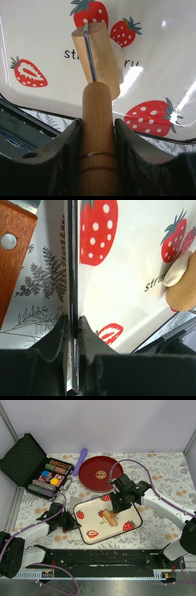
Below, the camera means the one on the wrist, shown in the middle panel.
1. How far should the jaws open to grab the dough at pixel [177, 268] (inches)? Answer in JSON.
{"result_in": 0.6}
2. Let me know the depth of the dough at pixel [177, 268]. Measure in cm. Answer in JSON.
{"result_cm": 21.2}
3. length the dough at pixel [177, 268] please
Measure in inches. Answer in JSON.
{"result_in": 1.9}
